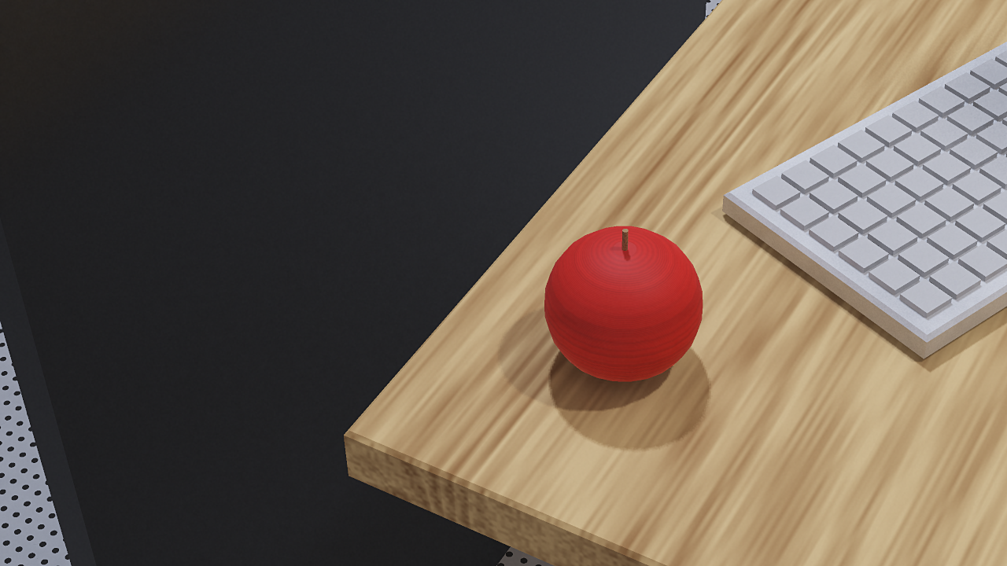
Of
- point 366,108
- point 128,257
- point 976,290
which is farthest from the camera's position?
point 366,108

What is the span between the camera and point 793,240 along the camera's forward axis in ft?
2.747

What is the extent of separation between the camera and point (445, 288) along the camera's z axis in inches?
48.15

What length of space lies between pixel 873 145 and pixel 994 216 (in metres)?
0.073

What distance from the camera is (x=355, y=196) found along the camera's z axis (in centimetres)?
107.0

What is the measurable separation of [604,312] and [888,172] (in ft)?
0.642

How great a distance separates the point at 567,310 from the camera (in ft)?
2.489

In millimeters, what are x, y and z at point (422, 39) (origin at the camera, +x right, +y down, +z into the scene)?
(-48, -145, 1078)

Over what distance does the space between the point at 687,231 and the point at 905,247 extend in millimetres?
103

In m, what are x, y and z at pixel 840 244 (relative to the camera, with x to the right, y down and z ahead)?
(0.155, -0.018, 0.830)

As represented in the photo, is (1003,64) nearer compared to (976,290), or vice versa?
(976,290)

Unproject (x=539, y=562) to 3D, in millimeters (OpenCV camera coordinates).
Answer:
(29, 230, 1490)

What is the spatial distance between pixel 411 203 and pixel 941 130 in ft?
1.209

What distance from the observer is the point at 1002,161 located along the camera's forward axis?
871mm

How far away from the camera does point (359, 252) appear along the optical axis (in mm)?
1097

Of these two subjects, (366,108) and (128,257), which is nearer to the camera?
(128,257)

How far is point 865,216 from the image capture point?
0.843m

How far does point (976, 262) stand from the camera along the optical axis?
2.683 ft

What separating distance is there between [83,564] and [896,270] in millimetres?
452

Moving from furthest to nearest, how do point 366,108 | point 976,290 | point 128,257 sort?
1. point 366,108
2. point 128,257
3. point 976,290

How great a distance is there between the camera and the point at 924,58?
964 mm

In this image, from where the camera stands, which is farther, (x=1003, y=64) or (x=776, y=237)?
(x=1003, y=64)
